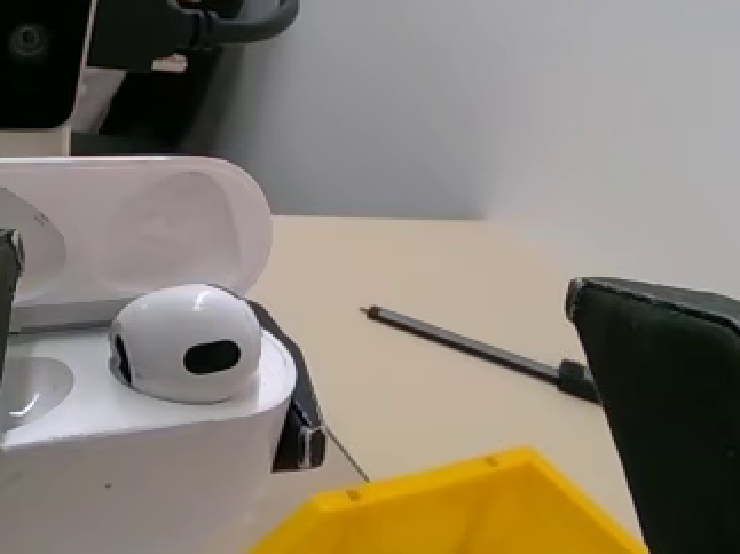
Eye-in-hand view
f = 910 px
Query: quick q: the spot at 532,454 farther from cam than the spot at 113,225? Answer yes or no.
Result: yes
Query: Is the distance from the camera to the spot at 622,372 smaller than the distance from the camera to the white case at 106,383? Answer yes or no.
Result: yes
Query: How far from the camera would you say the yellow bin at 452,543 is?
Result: about 17.0 inches
